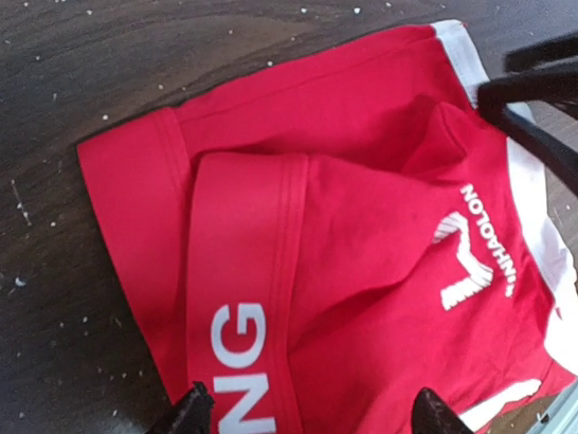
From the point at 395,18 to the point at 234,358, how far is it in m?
0.17

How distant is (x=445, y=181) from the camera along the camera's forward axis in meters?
0.13

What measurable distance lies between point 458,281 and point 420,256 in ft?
0.09

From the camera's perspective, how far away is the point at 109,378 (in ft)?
0.35

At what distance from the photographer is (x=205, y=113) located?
121mm

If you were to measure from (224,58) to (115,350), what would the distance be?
11.4 centimetres

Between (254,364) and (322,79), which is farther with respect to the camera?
(322,79)

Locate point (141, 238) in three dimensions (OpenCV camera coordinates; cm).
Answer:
(-4.7, 0.7, 10.7)

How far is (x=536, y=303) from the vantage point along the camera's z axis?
15.4cm

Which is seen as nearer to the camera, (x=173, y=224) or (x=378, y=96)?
(x=173, y=224)

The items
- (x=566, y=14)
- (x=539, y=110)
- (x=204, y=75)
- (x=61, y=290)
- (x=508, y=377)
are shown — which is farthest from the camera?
(x=566, y=14)

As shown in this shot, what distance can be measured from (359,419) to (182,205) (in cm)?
9.1

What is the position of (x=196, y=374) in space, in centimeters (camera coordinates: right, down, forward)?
(-3.0, 5.0, 10.4)

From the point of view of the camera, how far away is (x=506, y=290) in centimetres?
14.6

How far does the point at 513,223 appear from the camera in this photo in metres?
0.15

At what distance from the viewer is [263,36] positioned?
0.13m

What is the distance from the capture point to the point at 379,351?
0.11 metres

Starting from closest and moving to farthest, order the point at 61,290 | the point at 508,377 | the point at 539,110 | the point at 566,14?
1. the point at 61,290
2. the point at 508,377
3. the point at 539,110
4. the point at 566,14

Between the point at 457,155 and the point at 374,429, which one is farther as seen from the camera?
the point at 457,155

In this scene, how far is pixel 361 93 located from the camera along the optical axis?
0.14 meters

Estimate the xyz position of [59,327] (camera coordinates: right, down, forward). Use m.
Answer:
(-0.080, 0.038, 0.102)

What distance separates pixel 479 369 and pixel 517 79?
0.418 feet

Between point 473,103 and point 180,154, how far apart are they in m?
0.14
